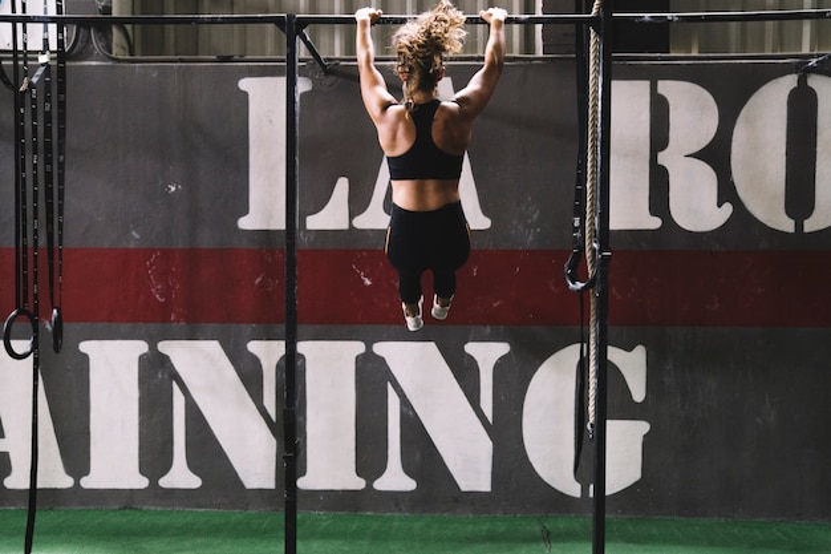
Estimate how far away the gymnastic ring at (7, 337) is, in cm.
292.0
